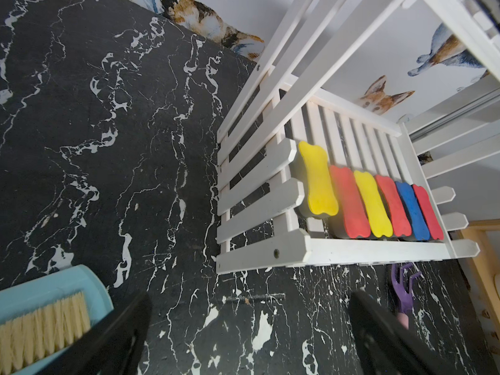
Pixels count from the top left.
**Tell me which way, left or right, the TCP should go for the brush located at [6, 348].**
Left

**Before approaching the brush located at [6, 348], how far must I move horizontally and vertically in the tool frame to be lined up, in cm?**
19.5 centimeters left, then 9.7 centimeters down

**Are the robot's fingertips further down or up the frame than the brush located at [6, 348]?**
Up

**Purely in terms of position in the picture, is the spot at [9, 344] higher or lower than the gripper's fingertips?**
Lower

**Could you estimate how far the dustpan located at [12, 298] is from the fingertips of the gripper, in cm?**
22.7 centimeters

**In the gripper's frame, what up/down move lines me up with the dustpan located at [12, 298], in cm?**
7.7 centimeters down

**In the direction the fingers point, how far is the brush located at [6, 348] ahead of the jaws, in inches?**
1.2 inches

